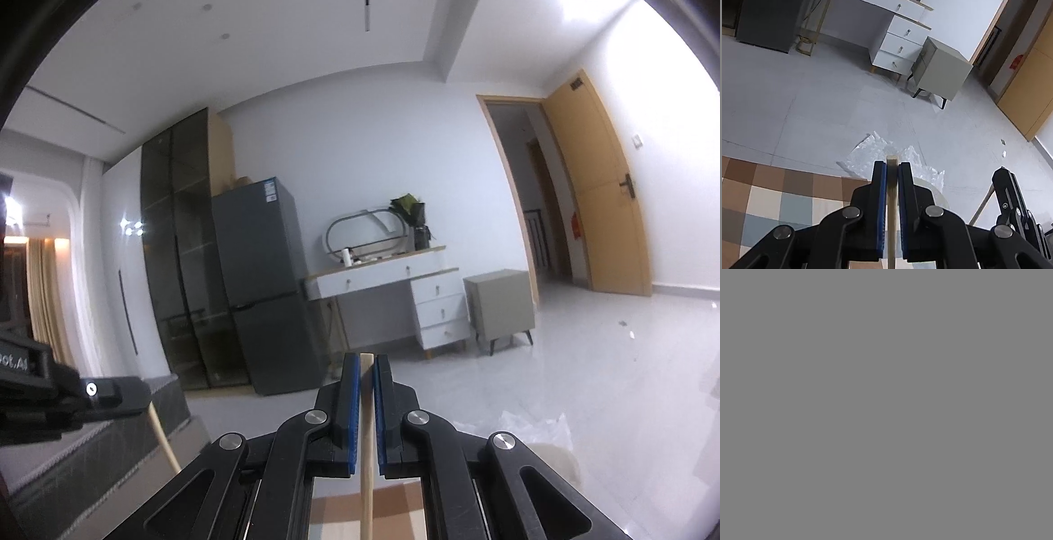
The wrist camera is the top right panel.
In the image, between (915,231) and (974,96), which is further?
(974,96)

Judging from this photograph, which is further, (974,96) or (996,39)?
(996,39)

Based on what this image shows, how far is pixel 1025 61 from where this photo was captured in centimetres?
248.4

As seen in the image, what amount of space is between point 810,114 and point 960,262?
46.45 inches

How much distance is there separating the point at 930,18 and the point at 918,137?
4.244 feet

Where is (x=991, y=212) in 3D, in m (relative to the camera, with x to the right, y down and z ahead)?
(0.595, 0.458, 1.126)

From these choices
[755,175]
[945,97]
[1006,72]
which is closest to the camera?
[755,175]

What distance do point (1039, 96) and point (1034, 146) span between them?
2.081 ft

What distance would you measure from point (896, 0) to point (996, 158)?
1469mm

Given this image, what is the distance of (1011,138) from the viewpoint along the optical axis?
2143 mm

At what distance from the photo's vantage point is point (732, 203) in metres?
0.315

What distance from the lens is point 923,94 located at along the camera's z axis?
1.991 metres

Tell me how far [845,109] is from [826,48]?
91.7 cm

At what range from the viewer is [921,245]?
69 millimetres

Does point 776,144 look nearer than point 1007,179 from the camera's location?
No

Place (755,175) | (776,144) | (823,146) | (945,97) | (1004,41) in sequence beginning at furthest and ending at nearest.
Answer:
1. (1004,41)
2. (945,97)
3. (823,146)
4. (776,144)
5. (755,175)

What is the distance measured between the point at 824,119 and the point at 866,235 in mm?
1150

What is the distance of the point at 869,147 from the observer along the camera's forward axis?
1.128 meters

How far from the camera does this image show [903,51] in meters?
1.742

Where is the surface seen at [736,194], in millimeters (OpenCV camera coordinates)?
(-279, 117, 331)

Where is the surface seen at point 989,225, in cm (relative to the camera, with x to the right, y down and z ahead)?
(53.9, 49.8, 103.7)

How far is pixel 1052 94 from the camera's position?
81.67 inches

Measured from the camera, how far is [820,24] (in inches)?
67.57
